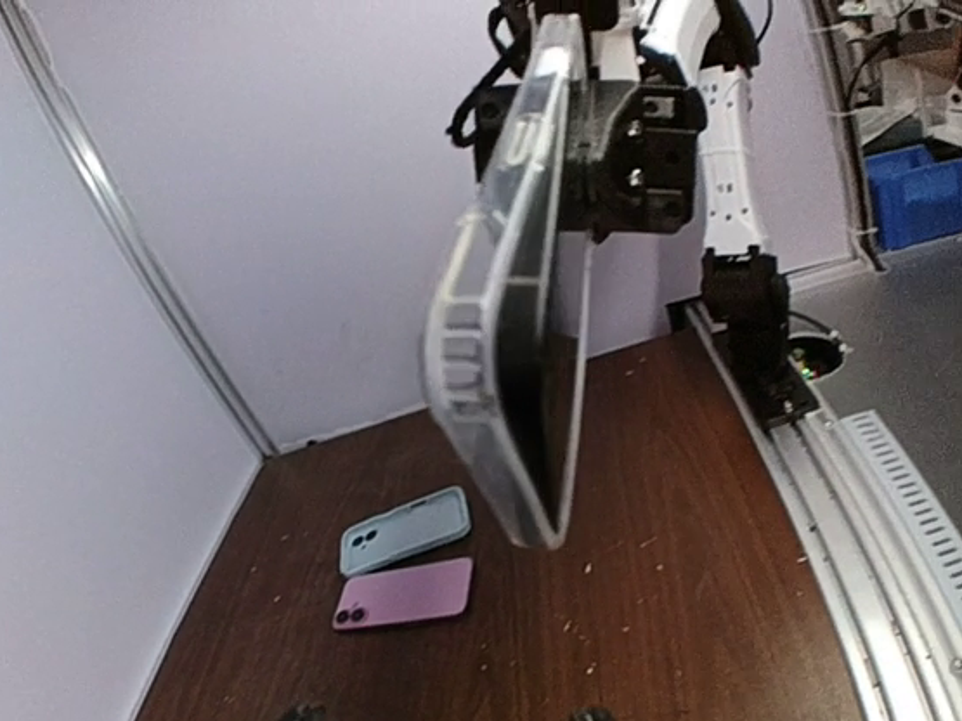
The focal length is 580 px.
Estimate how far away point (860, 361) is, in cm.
52.1
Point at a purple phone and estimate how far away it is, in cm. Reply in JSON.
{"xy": [422, 593], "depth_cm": 54.5}
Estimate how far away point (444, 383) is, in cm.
8.5
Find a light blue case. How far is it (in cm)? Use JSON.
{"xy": [430, 520], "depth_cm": 62.9}
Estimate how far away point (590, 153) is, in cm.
17.7
